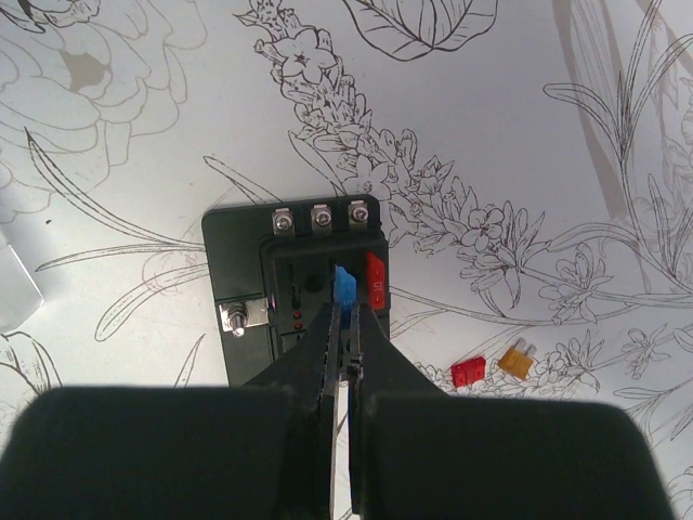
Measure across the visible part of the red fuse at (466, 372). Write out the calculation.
Physical span ~ 1.9 cm
Edge pixels: (451, 377), (484, 367)
Span in the image = sqrt((484 - 451)**2 + (377 - 367)**2) = 34 px
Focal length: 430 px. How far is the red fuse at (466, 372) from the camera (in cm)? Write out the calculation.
Distance from the camera = focal length * physical span / span in the image = 430 * 1.9 / 34 = 24.0 cm
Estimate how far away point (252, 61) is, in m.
0.150
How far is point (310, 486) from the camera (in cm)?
6.0
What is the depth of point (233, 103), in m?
0.153
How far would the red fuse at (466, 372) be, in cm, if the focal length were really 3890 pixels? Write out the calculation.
Distance from the camera = focal length * physical span / span in the image = 3890 * 1.9 / 34 = 217.4 cm
